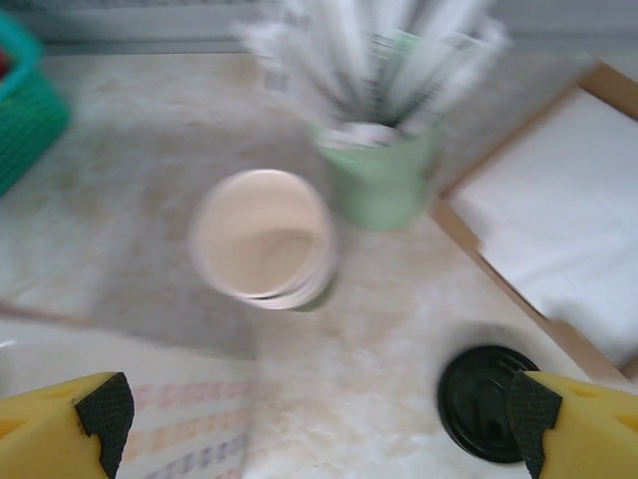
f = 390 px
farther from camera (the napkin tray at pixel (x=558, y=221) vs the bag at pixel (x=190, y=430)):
The napkin tray
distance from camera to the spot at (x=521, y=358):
32 centimetres
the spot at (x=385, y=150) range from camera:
27 centimetres
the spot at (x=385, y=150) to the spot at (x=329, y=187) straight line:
17 centimetres
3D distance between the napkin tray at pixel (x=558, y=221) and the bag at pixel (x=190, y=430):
35 centimetres
